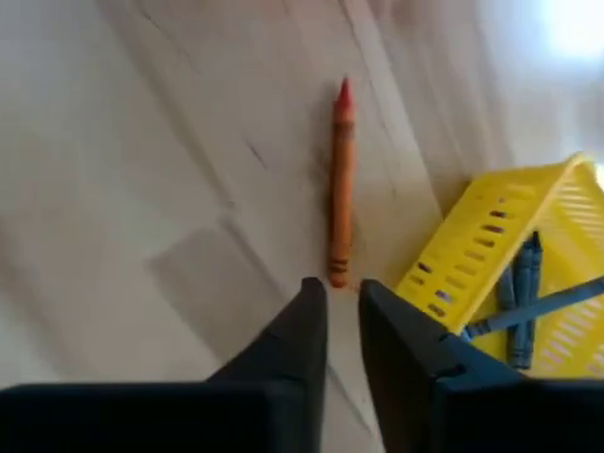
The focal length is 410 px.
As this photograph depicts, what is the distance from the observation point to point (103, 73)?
0.142m

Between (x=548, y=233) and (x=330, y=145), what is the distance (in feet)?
0.462

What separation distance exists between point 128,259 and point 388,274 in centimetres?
12.3

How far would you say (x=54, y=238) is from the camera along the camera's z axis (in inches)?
5.86

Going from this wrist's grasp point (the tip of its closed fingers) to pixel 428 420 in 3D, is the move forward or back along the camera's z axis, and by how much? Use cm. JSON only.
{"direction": "back", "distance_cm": 4.9}

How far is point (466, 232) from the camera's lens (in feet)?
0.617

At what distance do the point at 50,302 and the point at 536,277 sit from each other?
244 millimetres

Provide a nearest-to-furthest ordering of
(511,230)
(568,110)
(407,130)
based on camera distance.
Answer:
(511,230) → (407,130) → (568,110)

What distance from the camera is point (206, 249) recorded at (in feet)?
0.560

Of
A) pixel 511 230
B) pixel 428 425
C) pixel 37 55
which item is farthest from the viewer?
pixel 511 230

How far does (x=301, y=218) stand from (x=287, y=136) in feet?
0.120

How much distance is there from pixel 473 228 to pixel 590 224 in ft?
0.213

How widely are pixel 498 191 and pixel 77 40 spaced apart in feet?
0.587

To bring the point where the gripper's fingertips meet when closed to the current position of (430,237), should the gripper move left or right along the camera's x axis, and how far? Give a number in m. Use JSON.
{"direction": "right", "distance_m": 0.055}

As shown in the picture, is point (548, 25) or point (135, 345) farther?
point (548, 25)

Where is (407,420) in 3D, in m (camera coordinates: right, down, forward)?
(0.018, 0.033, 0.069)

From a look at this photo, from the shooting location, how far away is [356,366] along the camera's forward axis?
0.710ft

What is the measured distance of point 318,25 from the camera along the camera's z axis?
16.4 centimetres

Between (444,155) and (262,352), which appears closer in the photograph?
(262,352)

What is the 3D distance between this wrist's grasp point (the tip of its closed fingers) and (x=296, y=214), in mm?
78

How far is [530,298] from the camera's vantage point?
231 mm

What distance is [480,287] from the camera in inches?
6.28

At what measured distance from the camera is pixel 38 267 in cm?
14.9

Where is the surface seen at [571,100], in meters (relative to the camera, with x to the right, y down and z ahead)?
(0.153, -0.072, 0.226)

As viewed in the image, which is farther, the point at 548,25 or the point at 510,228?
the point at 548,25

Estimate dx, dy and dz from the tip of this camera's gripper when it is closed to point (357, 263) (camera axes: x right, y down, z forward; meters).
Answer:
(0.015, -0.001, 0.091)

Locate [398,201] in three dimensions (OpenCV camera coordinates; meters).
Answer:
(0.047, -0.012, 0.200)
